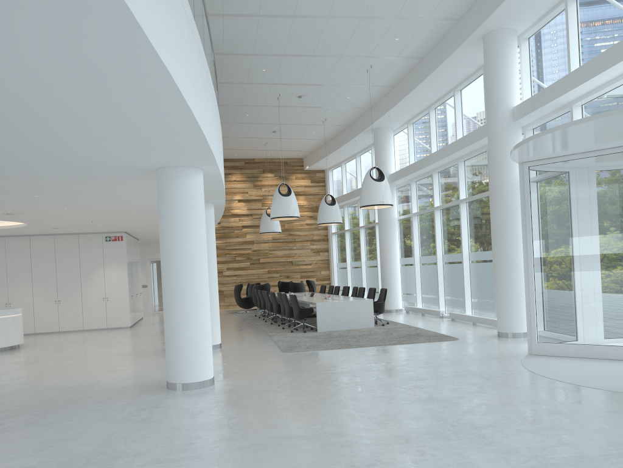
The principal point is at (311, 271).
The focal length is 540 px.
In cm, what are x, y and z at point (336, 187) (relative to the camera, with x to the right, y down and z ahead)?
(112, -381, 2452)

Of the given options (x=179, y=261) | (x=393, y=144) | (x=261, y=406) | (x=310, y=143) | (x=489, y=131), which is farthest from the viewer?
(x=310, y=143)

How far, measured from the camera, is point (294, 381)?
25.3ft

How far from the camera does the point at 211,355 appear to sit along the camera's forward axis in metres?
7.73

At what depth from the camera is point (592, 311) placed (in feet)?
26.9

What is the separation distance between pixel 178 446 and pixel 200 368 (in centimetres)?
254

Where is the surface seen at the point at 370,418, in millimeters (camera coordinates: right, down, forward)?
(618, 1528, 5622)

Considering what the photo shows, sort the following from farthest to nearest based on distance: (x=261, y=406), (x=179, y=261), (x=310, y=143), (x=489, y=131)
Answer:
(x=310, y=143), (x=489, y=131), (x=179, y=261), (x=261, y=406)

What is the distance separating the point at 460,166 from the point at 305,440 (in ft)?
35.8

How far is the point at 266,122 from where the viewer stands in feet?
60.8

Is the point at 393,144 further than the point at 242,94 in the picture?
Yes

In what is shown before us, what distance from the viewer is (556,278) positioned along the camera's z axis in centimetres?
851

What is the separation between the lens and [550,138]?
7042mm

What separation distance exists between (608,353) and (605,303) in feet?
2.44

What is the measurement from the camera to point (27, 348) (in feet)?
43.3

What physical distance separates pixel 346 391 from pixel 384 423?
1.52 meters

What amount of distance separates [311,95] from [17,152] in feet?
36.0

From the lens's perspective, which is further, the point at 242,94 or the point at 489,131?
the point at 242,94

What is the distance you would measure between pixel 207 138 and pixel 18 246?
13.0m

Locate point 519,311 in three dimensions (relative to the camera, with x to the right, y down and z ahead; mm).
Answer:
(4134, 788, 10736)

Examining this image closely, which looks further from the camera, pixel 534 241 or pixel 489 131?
pixel 489 131

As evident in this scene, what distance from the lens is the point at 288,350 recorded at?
34.9ft

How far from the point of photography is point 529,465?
411 centimetres
